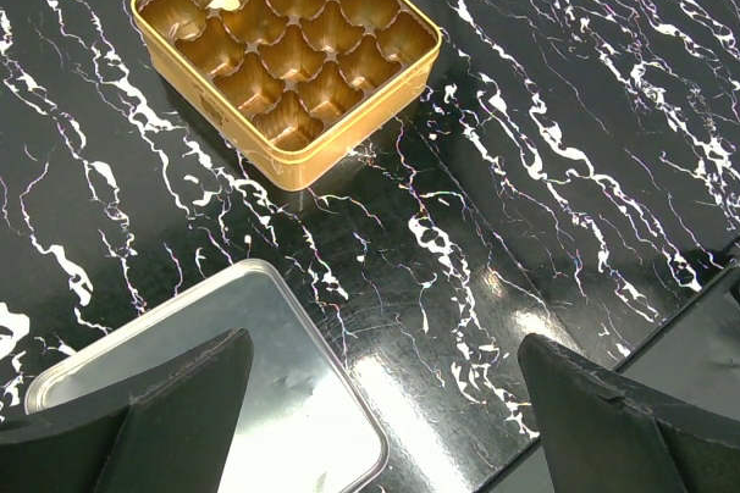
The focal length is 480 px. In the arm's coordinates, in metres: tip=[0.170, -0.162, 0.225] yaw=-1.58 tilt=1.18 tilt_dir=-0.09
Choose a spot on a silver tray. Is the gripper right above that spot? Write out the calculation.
Silver tray: at (310, 443)
Going straight down, the gripper lands at: (336, 394)
Gap right in the picture: about -0.017 m
Gap up in the picture: about -0.035 m
Picture right, in the arm's axes = (cos(yaw), sin(yaw)) = (cos(-1.58), sin(-1.58)) = (-0.009, -1.000)
Picture up, in the arm's axes = (-sin(yaw), cos(yaw)) = (1.000, -0.009)
Move = gap right * picture right + gap up * picture up = -0.017 * (-0.009, -1.000) + (-0.035) * (1.000, -0.009) = (-0.035, 0.017) m
Goal = tip + move = (0.170, -0.162) + (-0.035, 0.017) = (0.135, -0.145) m
Distance to move = sqrt((-0.035)^2 + 0.017^2) = 0.039 m
Lined up (within 0.02 m)? 0.039 >= 0.02, so no
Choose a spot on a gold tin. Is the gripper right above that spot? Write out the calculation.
Gold tin: at (297, 70)
Going straight down, the gripper lands at: (336, 394)
Gap right in the picture: about -0.046 m
Gap up in the picture: about 0.263 m
Picture right, in the arm's axes = (cos(yaw), sin(yaw)) = (cos(-1.58), sin(-1.58)) = (-0.009, -1.000)
Picture up, in the arm's axes = (-sin(yaw), cos(yaw)) = (1.000, -0.009)
Move = gap right * picture right + gap up * picture up = -0.046 * (-0.009, -1.000) + 0.263 * (1.000, -0.009) = (0.263, 0.044) m
Goal = tip + move = (0.170, -0.162) + (0.263, 0.044) = (0.433, -0.118) m
Distance to move = sqrt(0.263^2 + 0.044^2) = 0.267 m
Lined up (within 0.02 m)? 0.267 >= 0.02, so no
